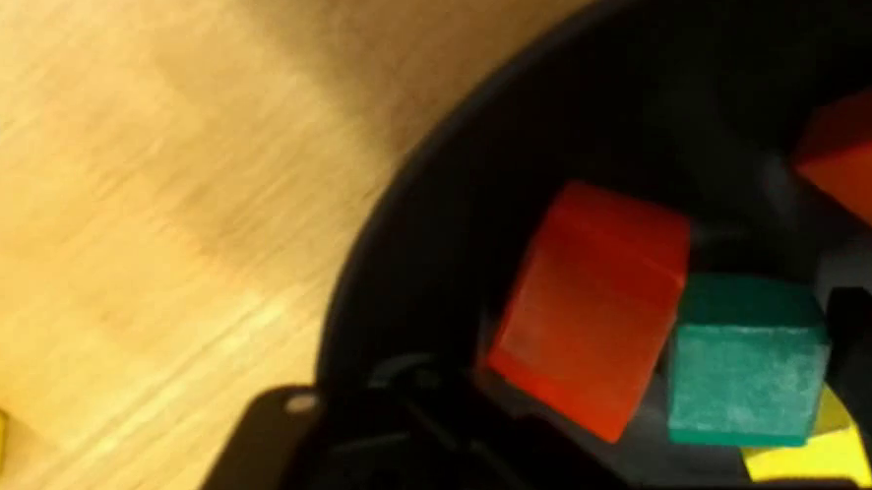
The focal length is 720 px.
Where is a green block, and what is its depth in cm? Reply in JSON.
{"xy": [749, 385], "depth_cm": 15.6}
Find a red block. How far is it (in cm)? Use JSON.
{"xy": [592, 309], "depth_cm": 14.4}
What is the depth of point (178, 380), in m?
0.188
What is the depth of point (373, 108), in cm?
15.8
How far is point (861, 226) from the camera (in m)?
0.172
